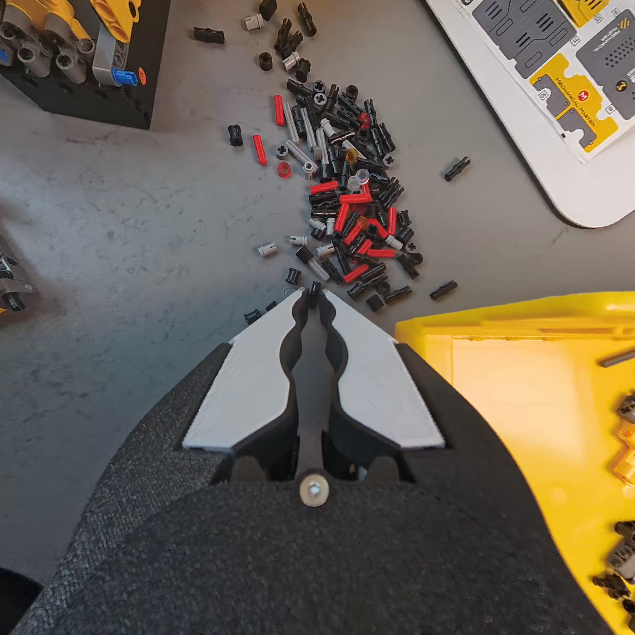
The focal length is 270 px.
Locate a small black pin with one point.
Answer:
(315, 288)

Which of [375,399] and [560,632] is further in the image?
[375,399]

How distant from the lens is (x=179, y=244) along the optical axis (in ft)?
0.49

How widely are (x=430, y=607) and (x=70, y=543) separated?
192mm

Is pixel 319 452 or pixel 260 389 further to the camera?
pixel 319 452

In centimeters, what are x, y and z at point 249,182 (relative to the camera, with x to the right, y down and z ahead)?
(-3.9, -7.9, 15.5)

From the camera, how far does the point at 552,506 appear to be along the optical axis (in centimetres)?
15.7

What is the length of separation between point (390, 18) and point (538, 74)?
9.6cm

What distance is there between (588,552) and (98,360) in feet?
1.00

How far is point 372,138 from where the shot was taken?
156mm

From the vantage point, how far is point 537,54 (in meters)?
0.16

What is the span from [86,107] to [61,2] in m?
0.04

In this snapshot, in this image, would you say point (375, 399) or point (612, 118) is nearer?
point (375, 399)

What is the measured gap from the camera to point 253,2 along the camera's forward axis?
0.16 meters

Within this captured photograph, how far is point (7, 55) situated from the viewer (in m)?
0.12

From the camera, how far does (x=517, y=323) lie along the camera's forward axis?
0.263 ft

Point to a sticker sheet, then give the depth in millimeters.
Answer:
(567,86), 161 millimeters

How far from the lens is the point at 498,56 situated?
0.16 metres

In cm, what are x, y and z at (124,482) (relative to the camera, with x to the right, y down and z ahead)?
(-4.0, 3.5, 5.6)
